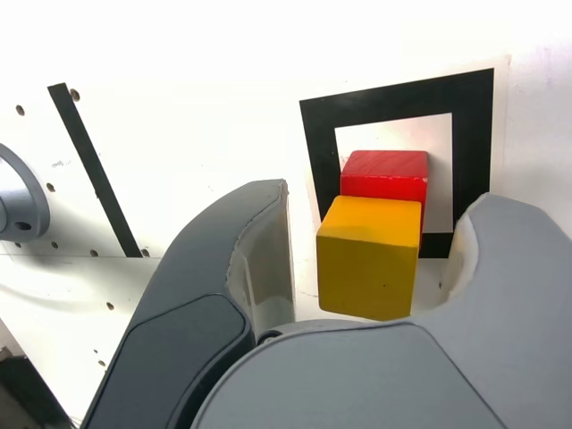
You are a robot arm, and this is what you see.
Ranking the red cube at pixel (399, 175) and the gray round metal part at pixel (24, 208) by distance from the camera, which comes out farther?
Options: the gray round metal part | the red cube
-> the gray round metal part
